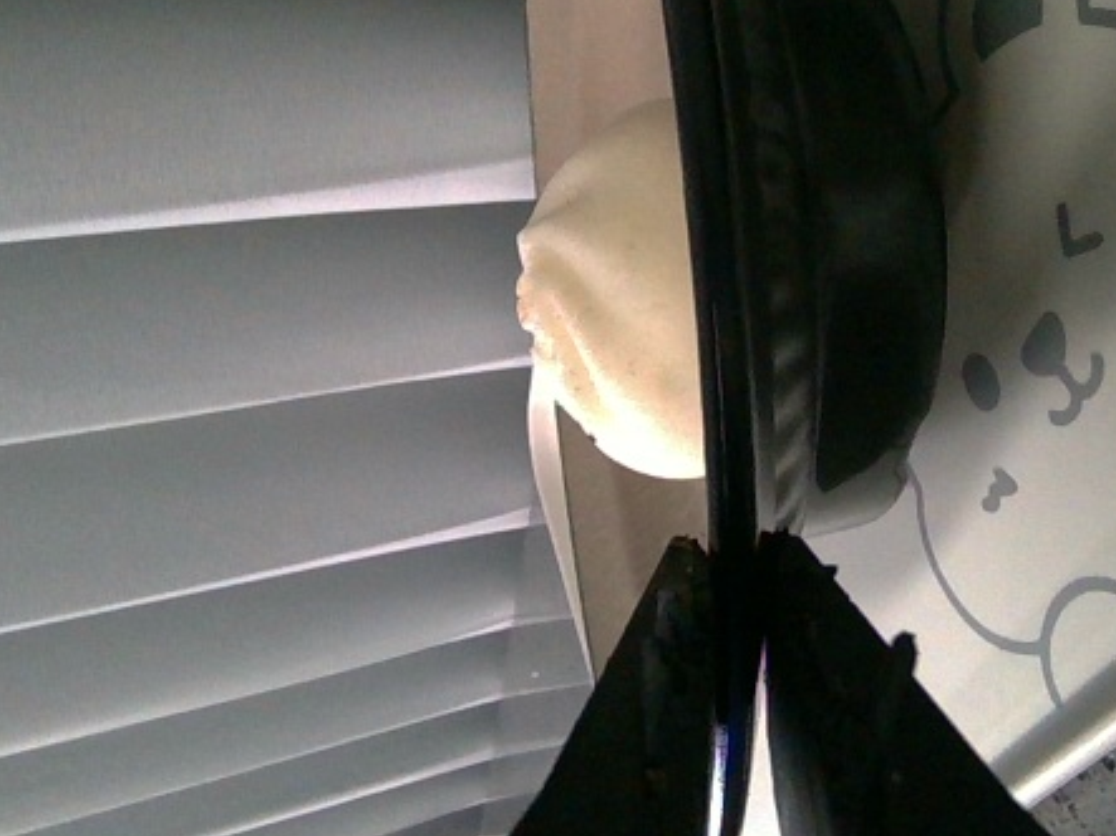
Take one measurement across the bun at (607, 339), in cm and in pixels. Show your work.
Actual size ≈ 5.3 cm
Opposite edges: (590, 143), (619, 461)
Apparent size = √((619 - 590)² + (461 - 143)²) = 319 px
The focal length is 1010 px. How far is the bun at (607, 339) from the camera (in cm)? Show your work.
Distance from the camera = focal length × actual size / apparent size = 1010 × 5.3 / 319 = 16.8 cm
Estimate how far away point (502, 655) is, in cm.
77.5
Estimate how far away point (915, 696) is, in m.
0.075
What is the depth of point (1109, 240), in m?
0.137
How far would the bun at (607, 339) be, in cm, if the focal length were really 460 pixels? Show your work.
Distance from the camera = focal length × actual size / apparent size = 460 × 5.3 / 319 = 7.6 cm
